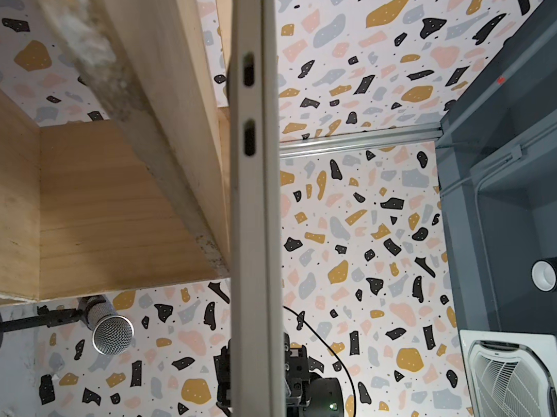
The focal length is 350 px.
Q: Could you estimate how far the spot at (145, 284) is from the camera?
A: In camera coordinates, the spot at (145, 284) has a depth of 364 millimetres.
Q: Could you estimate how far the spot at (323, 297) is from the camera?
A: In camera coordinates, the spot at (323, 297) has a depth of 780 millimetres.
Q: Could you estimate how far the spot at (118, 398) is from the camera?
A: In camera coordinates, the spot at (118, 398) has a depth of 690 millimetres.
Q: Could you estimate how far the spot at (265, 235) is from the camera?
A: In camera coordinates, the spot at (265, 235) has a depth of 70 millimetres.
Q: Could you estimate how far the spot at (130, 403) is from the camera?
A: In camera coordinates, the spot at (130, 403) has a depth of 689 millimetres.
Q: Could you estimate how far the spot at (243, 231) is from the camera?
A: In camera coordinates, the spot at (243, 231) has a depth of 69 millimetres.
